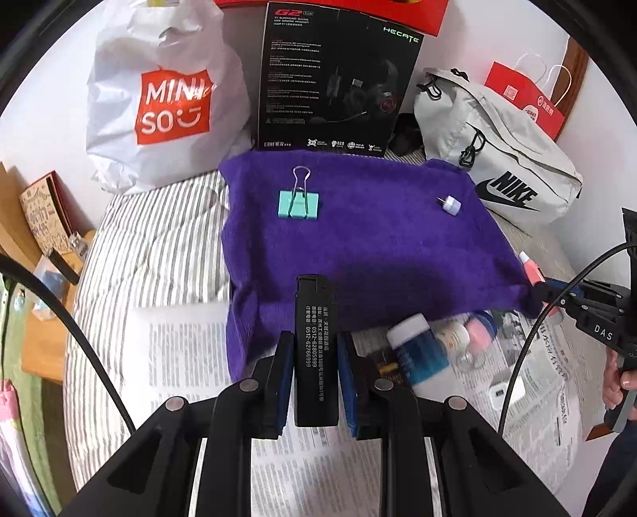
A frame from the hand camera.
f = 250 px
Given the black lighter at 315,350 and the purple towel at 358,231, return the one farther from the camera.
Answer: the purple towel
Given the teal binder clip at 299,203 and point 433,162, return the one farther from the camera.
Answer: point 433,162
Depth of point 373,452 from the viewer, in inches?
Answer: 5.8 inches
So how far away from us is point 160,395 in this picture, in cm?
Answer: 14.7 centimeters
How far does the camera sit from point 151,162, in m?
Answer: 0.221 meters
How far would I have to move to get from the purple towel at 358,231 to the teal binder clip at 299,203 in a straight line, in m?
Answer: 0.070 meters
